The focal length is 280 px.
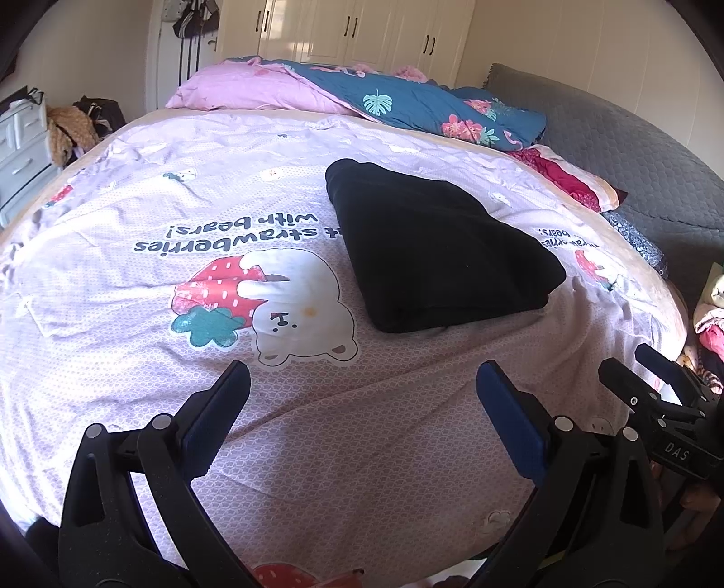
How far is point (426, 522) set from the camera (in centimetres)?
11.4

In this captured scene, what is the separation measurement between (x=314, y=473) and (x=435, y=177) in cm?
54.1

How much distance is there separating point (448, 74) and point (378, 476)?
3.264 metres

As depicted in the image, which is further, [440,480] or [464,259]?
[464,259]

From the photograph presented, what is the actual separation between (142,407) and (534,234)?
1.858ft

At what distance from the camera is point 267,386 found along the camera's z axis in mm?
160

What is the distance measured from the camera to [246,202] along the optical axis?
32.7 centimetres

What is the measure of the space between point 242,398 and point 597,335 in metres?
0.340

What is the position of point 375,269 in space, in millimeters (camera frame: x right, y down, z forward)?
(11, -15, 217)

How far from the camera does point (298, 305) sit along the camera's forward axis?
0.223 metres

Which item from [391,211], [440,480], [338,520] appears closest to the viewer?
[338,520]

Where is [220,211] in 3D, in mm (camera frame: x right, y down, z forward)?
(-172, -93, 299)

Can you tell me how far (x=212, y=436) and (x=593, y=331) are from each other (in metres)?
0.346

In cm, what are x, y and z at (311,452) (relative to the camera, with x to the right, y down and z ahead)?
(-2.9, 9.4, 13.8)

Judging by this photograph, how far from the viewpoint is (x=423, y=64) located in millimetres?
2091

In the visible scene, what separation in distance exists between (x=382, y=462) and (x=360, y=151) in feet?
1.864

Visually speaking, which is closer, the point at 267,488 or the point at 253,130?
the point at 267,488

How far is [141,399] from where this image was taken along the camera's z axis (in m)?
0.126

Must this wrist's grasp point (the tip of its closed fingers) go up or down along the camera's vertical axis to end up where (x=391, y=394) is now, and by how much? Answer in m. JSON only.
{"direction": "down", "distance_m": 0.034}

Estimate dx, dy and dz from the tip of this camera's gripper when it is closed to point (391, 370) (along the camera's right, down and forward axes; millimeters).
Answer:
(21, 22, 56)

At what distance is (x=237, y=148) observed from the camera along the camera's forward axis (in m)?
0.448

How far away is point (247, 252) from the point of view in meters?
0.264

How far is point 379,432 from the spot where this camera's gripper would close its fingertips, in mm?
59

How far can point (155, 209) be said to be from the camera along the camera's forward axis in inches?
10.83

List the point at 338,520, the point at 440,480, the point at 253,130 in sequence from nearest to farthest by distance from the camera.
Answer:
the point at 338,520 < the point at 440,480 < the point at 253,130

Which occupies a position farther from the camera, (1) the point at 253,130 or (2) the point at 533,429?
(1) the point at 253,130

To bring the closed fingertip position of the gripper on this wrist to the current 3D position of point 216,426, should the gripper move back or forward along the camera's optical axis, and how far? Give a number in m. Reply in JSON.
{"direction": "back", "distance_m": 0.055}
